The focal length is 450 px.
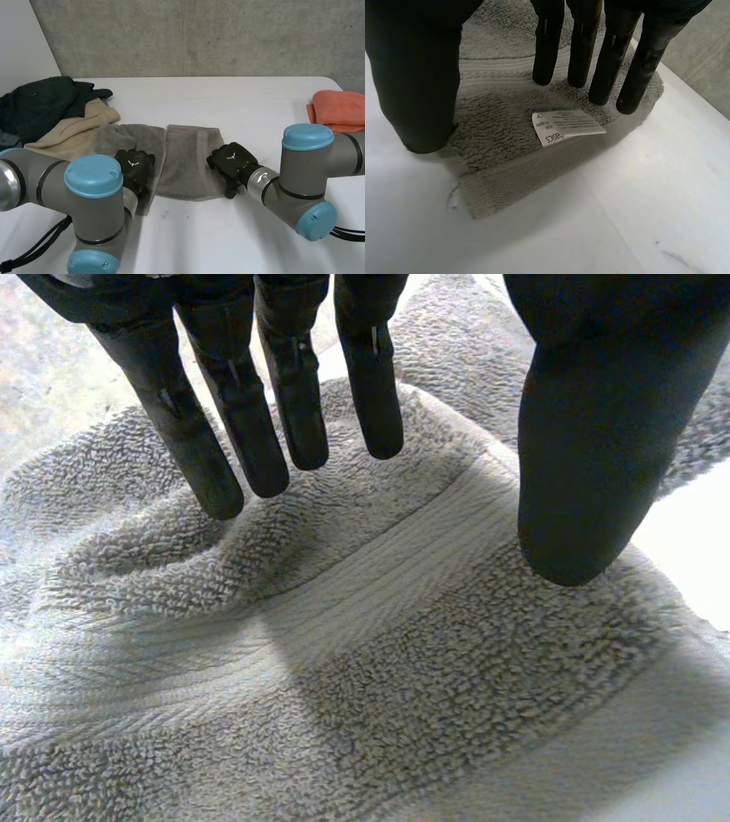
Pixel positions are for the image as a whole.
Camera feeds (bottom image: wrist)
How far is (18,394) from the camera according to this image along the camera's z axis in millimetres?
552

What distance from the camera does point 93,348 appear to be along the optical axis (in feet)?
1.863

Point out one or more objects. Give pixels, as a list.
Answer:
- towel (344, 651)

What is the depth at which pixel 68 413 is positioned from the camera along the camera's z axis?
580mm

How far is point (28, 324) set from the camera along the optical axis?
0.534 meters

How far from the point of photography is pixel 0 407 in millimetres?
550

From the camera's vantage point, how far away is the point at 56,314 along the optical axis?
0.542 metres

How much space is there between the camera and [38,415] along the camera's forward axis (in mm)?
567
